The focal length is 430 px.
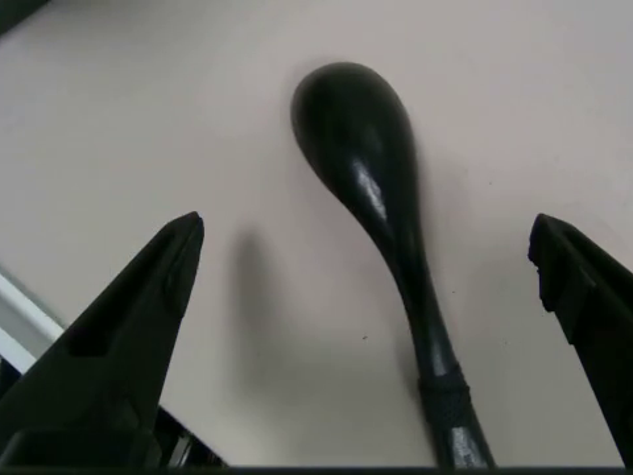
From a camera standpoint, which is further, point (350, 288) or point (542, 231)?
point (350, 288)

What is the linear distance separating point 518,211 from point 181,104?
0.132 m

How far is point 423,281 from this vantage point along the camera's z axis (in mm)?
134

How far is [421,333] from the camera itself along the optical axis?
0.136 meters

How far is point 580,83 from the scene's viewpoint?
166 mm

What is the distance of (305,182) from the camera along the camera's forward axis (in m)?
0.158

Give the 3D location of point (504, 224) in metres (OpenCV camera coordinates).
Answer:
(0.070, -0.005, 0.158)

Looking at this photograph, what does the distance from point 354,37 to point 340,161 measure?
0.065 metres

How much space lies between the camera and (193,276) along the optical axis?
0.116m

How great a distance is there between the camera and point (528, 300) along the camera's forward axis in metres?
0.154

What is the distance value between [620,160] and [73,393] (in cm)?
19.1

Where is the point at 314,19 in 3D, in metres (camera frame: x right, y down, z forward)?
(-0.001, -0.085, 0.166)

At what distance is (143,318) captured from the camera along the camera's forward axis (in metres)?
0.087

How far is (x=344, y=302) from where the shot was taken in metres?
0.152

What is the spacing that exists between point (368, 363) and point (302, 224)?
54mm

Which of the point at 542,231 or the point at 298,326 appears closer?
the point at 542,231

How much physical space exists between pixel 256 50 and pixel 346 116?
5.7 cm

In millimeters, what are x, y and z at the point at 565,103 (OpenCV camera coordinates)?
(98, -53, 165)

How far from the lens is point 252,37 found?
16.5cm

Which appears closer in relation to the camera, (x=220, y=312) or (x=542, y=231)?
(x=542, y=231)

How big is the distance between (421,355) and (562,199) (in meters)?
0.083
